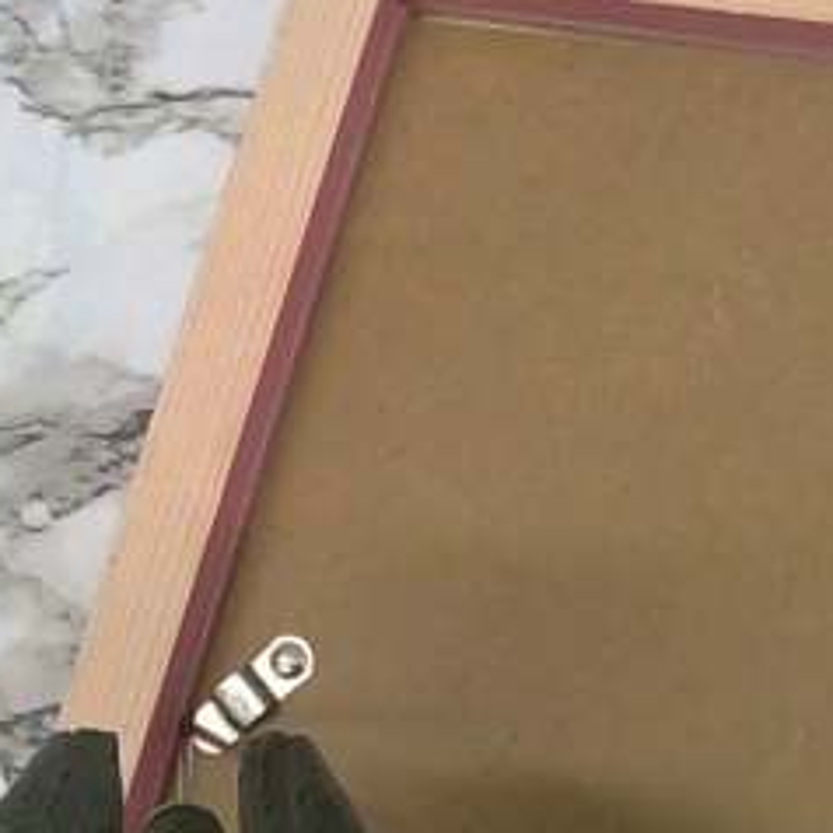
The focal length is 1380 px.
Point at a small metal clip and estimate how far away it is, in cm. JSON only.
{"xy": [257, 691], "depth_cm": 20.8}
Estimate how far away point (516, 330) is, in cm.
20.1
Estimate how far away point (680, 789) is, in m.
0.185
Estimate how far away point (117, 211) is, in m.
0.239
